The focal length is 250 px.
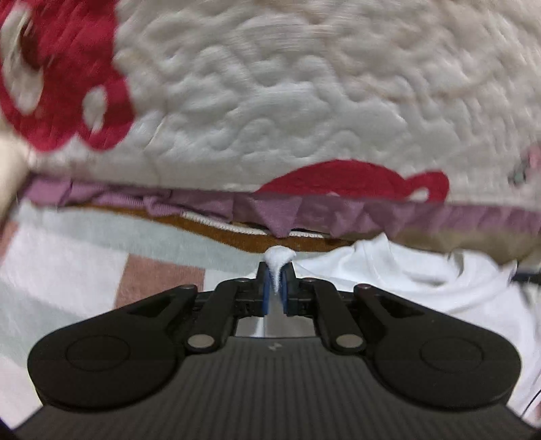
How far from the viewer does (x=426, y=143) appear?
18.8 centimetres

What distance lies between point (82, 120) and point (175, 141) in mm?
94

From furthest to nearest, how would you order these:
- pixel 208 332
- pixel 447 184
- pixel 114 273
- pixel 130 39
pixel 447 184
pixel 114 273
pixel 130 39
pixel 208 332

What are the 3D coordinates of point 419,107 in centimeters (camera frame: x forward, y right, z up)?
(16.6, 11.8, 8.2)

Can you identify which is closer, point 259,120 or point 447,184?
point 259,120

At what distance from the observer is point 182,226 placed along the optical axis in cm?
22.8

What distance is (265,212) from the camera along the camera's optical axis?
0.782 ft

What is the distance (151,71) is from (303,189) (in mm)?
159

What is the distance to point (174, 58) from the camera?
141 mm

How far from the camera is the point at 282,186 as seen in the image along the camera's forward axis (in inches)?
8.64

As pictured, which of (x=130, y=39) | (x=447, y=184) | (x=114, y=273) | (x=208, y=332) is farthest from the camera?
(x=447, y=184)

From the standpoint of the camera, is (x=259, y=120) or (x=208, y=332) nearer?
(x=208, y=332)

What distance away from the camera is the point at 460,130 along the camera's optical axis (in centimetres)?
17.6

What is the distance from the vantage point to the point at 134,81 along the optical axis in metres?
0.148

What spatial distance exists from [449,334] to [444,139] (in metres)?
0.195

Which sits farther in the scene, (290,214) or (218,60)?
(290,214)

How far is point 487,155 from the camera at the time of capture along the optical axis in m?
0.192

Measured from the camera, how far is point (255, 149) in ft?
0.634

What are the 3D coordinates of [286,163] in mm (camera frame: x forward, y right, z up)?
(203, 11, 38)

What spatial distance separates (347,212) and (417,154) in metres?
0.089

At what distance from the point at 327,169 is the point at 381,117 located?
63mm

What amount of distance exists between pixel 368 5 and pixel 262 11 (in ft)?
0.234

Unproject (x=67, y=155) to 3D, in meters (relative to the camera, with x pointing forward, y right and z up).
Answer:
(0.182, -0.203, 0.054)
